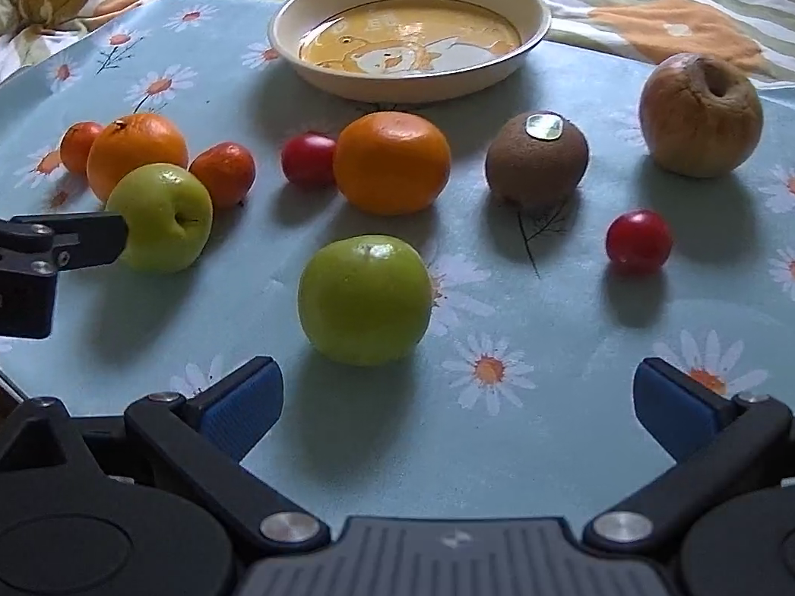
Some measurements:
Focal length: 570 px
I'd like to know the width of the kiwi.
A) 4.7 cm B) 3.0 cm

A)

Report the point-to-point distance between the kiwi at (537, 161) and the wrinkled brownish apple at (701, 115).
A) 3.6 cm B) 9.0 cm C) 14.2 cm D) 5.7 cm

B)

